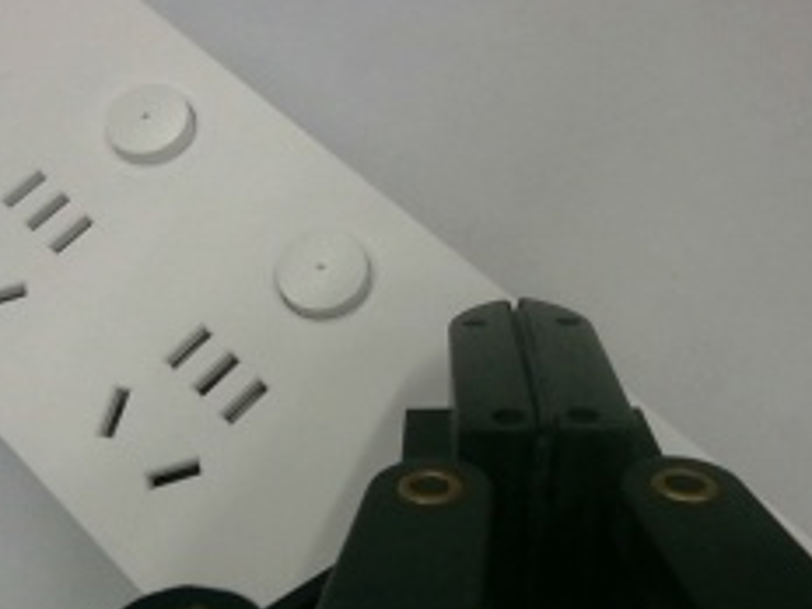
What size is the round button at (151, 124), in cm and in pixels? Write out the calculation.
Actual size: about 1.4 cm
Edge pixels: (110, 124), (194, 124)
Apparent size = 194 - 110 = 84 px
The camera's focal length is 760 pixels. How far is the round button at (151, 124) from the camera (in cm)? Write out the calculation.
Distance = focal length * actual size / apparent size = 760 * 1.4 / 84 = 12.7 cm
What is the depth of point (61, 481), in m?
0.110
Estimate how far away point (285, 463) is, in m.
0.110
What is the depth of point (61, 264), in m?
0.121
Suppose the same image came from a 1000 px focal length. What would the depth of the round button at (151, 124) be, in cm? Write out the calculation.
Distance = focal length * actual size / apparent size = 1000 * 1.4 / 84 = 16.7 cm
